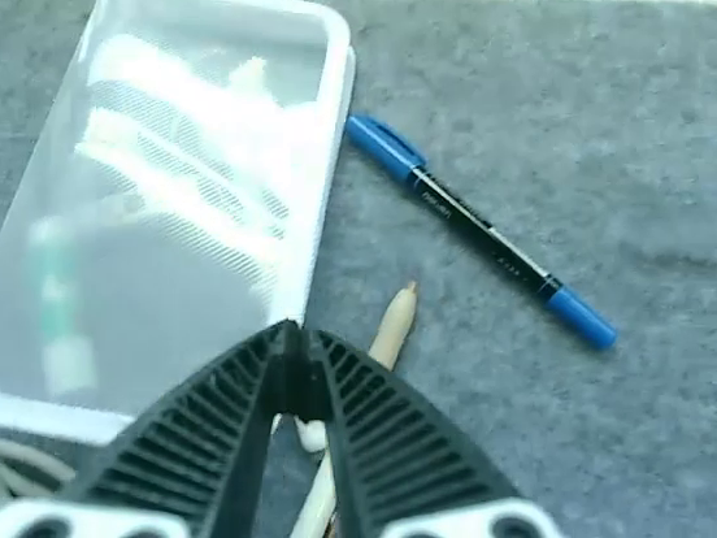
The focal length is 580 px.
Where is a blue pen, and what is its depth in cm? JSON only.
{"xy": [481, 234], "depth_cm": 23.3}
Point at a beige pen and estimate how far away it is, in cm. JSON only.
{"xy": [392, 320], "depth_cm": 22.5}
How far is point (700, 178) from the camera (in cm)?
23.5
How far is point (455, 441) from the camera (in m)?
0.09
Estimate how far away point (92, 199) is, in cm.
27.4
